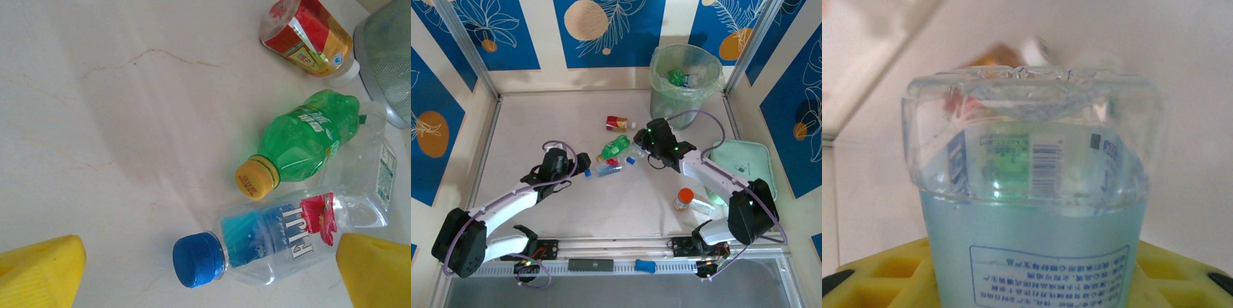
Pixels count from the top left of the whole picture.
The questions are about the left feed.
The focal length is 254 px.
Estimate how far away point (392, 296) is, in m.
0.07
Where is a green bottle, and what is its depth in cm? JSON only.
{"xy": [302, 144], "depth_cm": 20.5}
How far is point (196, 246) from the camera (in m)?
0.15
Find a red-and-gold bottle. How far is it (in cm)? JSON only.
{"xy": [308, 35], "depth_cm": 25.9}
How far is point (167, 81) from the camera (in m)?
0.21
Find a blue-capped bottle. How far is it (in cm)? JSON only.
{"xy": [277, 237], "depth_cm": 16.6}
